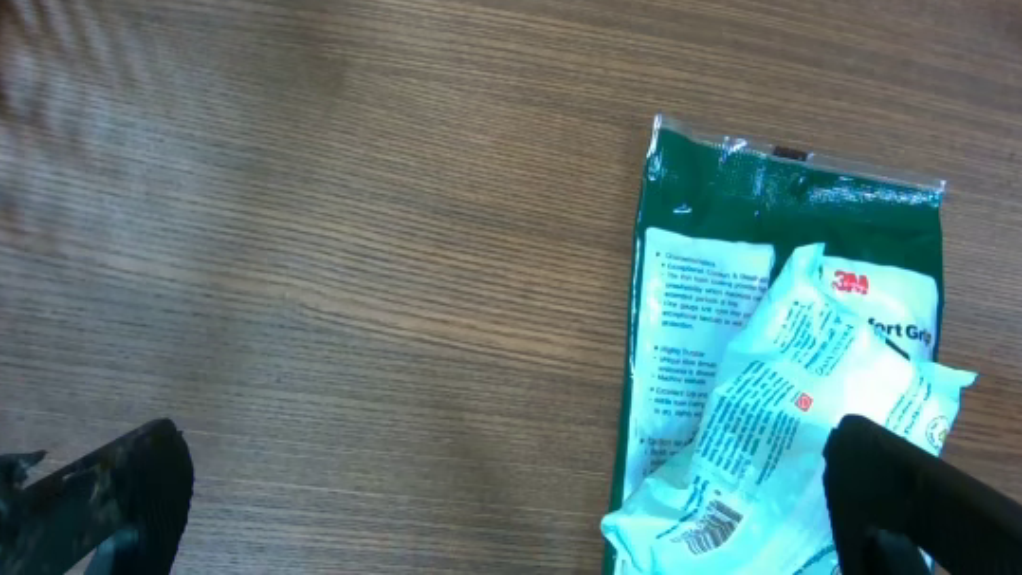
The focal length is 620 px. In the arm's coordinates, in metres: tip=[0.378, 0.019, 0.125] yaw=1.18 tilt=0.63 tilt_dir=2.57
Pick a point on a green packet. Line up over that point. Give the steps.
Green packet: pixel (748, 198)
Going straight down, the gripper lands at: (460, 386)
Error right in the image ~ 0.114 m
Error up in the image ~ 0.074 m
Image right, in the arm's axes = (cos(yaw), sin(yaw)) = (cos(1.18), sin(1.18)) = (0.381, 0.925)
Image up, in the arm's axes = (-sin(yaw), cos(yaw)) = (-0.925, 0.381)
Move = error right * image right + error up * image up = 0.114 * (0.381, 0.925) + 0.074 * (-0.925, 0.381) = (-0.025, 0.134) m
Goal = tip + move = (0.378, 0.019) + (-0.025, 0.134) = (0.353, 0.153) m
Length of the move = sqrt((-0.025)**2 + 0.134**2) = 0.136 m
Lined up before moving (within 0.02 m)? 0.136 >= 0.02, so no
